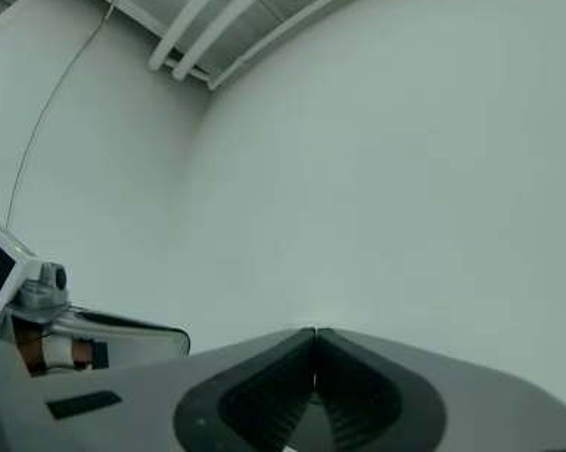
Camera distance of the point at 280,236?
567 millimetres.
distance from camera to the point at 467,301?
246 millimetres.
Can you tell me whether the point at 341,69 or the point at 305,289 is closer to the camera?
The point at 305,289.
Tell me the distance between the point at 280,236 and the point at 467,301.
426 millimetres.
